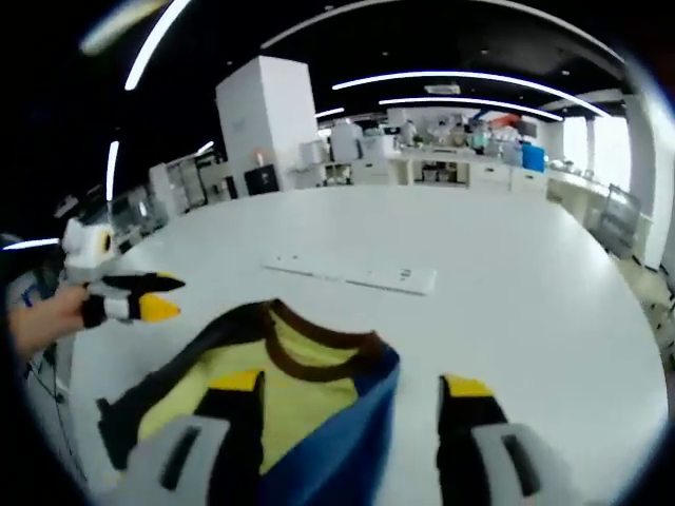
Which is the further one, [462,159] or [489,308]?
[462,159]

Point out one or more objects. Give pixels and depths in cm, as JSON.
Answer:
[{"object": "yellow garment", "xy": [301, 386], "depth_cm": 18.4}]

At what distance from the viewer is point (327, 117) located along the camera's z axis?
547.2 cm

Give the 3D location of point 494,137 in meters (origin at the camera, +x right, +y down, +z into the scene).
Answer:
(3.481, -3.157, 3.672)

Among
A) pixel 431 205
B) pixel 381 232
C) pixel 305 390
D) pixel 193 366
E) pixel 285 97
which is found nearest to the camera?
pixel 305 390

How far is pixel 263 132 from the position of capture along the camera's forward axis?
6.340 feet

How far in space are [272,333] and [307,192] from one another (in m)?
0.813

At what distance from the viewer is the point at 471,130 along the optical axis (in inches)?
144.16

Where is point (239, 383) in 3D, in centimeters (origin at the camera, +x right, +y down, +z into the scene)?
(-4.9, 5.2, 8.4)

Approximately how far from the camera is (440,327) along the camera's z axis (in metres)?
0.223

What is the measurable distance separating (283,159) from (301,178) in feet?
1.154

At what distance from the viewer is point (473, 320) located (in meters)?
0.220

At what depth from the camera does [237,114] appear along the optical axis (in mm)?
1898

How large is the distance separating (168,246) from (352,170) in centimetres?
177.7

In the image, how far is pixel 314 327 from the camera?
0.232 meters

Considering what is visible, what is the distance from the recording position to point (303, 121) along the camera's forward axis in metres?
2.255

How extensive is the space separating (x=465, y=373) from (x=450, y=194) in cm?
63.3

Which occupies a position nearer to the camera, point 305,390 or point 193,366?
point 305,390
